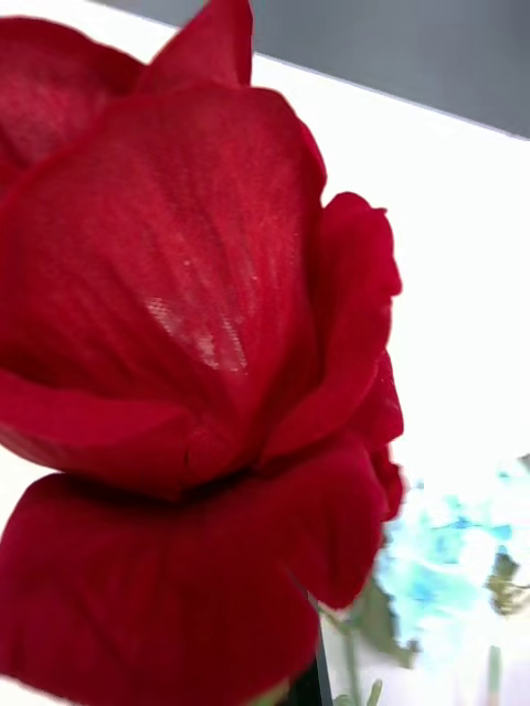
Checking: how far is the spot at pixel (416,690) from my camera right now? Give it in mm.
Depth: 306 millimeters.
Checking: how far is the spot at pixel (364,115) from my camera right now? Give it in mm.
Depth: 372 millimeters.
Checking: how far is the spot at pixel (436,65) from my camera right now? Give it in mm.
Depth: 413 millimeters.
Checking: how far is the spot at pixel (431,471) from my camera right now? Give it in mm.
Depth: 336 millimeters.
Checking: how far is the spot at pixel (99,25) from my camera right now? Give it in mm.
Depth: 323 millimeters.
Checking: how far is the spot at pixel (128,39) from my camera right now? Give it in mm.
Depth: 327 millimeters.
